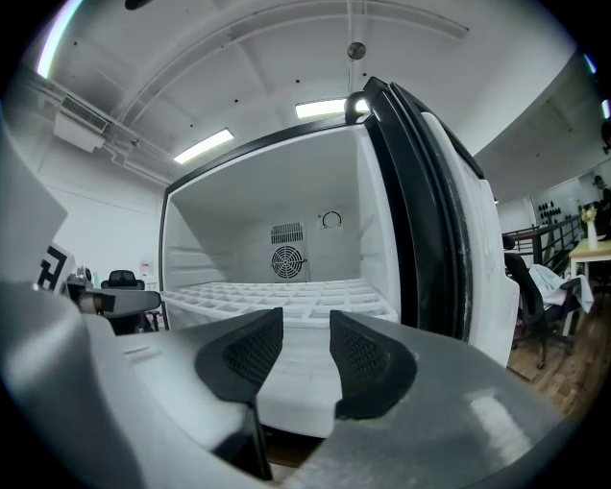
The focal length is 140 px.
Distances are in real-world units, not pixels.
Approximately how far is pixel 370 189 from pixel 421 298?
0.110 metres

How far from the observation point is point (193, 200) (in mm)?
245

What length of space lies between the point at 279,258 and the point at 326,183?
20.9 centimetres

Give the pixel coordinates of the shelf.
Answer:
(287,290)

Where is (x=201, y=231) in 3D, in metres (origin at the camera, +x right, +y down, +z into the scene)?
(-0.242, -0.030, 0.296)

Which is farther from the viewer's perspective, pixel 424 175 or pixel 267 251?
pixel 267 251

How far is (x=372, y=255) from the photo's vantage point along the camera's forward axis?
0.554 feet

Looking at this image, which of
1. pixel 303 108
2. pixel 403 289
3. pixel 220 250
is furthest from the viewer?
pixel 303 108

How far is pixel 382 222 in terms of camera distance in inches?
4.70

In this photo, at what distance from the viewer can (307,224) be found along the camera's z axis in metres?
0.346

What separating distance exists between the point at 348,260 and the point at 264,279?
0.211 m

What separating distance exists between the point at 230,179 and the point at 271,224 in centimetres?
17.6

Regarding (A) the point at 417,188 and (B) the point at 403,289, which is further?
(B) the point at 403,289

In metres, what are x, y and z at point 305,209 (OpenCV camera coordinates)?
(0.001, -0.081, 0.333)

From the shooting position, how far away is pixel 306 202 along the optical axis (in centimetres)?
30.3

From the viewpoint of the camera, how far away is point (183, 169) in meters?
2.325

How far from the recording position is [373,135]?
0.124 meters

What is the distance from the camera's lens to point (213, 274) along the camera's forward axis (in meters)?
0.321
